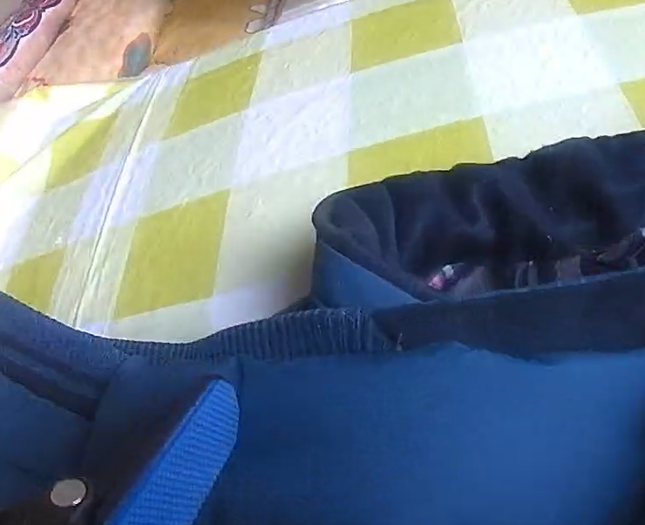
<question>Find the depth of the large blue quilted jacket at pixel (637, 483). (in centimeters)</question>
<answer>The camera is 8.8 cm from the large blue quilted jacket at pixel (637, 483).</answer>
<question>Given 40 cm, is the yellow-checked bed at pixel (306, 108) nearer the camera than that?</question>
<answer>Yes</answer>
<question>Which object lies further away from the lens, the point at (37, 184) or the dark fleece collar at pixel (637, 195)?</question>
<answer>The more distant is the point at (37, 184).</answer>
<question>Which one is more distant from the lens: the point at (140, 115) or the point at (596, 499)?</question>
<answer>The point at (140, 115) is more distant.</answer>
